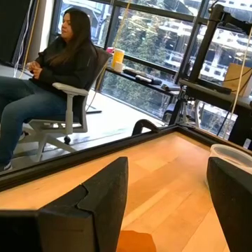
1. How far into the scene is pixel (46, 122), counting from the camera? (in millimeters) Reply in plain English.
From where the picture was taken, pixel (46, 122) is about 1674 mm away.
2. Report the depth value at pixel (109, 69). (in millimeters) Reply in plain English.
Pixel (109, 69) sits 2330 mm from the camera.
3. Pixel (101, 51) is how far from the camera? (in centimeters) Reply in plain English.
Pixel (101, 51) lies at roughly 176.8 cm from the camera.
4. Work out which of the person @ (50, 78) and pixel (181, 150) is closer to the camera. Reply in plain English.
In this photo, of the person @ (50, 78) and pixel (181, 150), the one closer to the camera is pixel (181, 150).
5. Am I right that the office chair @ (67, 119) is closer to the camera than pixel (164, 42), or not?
yep
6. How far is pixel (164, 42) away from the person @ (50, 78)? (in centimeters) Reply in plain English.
The segment joining pixel (164, 42) and the person @ (50, 78) has a length of 224.5 cm.
